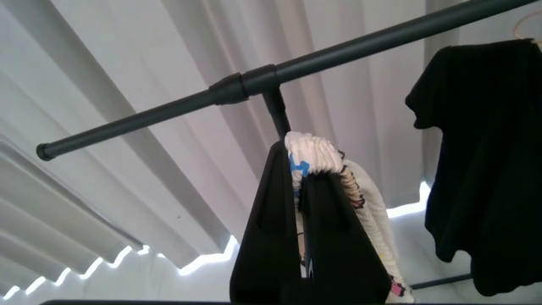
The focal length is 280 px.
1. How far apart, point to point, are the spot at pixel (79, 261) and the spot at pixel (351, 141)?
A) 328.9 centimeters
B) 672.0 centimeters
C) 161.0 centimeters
C
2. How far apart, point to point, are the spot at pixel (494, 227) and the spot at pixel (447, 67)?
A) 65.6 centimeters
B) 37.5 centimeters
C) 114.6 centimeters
B
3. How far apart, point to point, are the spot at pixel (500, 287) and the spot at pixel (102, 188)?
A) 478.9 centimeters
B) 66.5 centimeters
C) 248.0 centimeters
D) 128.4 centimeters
D
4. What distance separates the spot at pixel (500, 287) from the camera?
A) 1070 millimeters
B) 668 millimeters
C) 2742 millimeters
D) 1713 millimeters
B
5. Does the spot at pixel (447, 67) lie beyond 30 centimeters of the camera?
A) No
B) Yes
B
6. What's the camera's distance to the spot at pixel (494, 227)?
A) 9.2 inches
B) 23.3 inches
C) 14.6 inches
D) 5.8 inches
B
